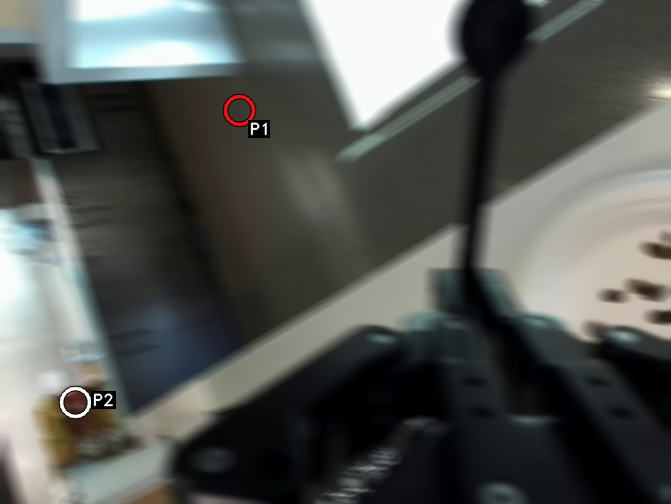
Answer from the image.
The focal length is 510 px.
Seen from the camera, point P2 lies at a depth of 11.2 ft.
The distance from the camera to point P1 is 10.0 ft.
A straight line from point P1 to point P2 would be 7.0 ft long.
